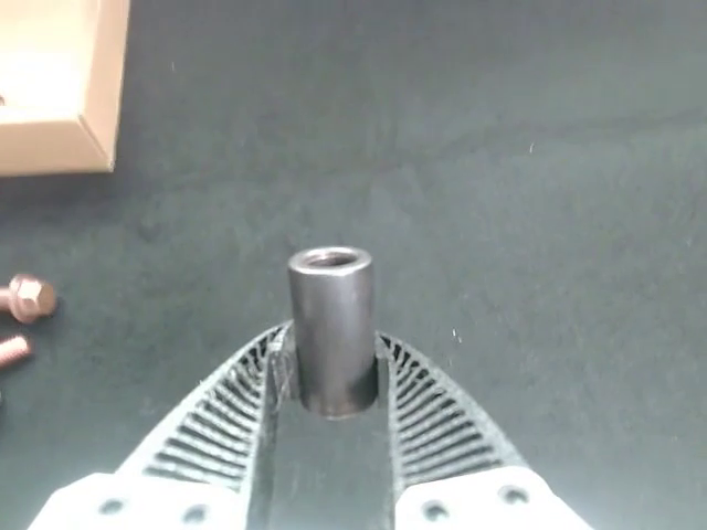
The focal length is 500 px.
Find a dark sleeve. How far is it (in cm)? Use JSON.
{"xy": [330, 321], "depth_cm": 11.1}
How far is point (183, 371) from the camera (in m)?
0.230
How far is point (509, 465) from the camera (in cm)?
8.4
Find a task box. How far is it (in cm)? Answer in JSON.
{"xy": [55, 88], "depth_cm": 29.2}
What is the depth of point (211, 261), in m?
0.254
